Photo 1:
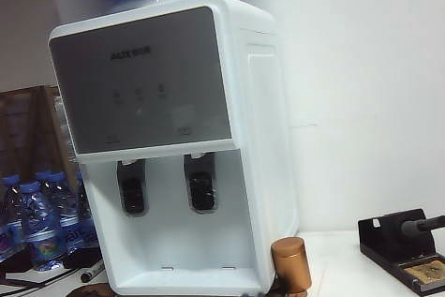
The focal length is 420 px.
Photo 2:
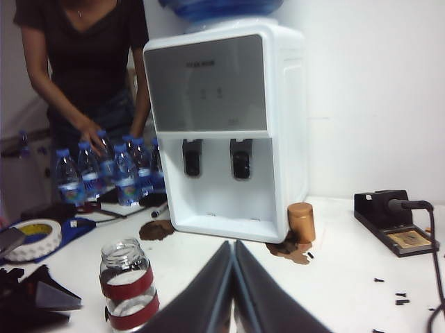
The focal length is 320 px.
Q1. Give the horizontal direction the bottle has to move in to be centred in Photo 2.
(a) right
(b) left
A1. (a) right

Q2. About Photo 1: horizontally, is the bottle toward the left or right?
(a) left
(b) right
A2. (a) left

